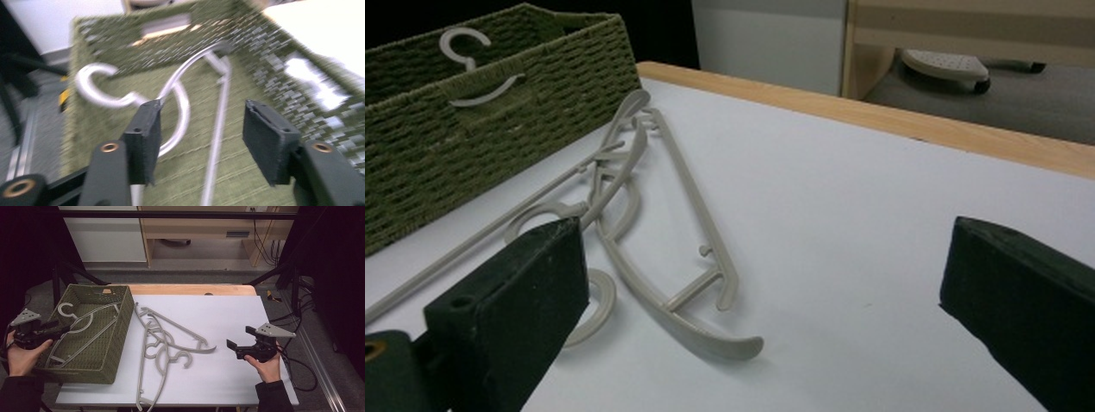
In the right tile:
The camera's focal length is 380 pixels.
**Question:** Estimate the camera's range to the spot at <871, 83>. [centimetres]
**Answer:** approximately 171.5 centimetres

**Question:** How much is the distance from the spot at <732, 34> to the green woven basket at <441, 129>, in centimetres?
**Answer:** approximately 147.7 centimetres

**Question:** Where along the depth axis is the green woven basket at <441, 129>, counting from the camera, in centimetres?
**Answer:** approximately 37.0 centimetres

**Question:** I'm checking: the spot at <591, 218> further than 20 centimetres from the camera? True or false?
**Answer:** true

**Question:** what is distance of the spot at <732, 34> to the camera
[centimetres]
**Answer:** approximately 164.7 centimetres

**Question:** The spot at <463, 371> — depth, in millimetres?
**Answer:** approximately 58 millimetres

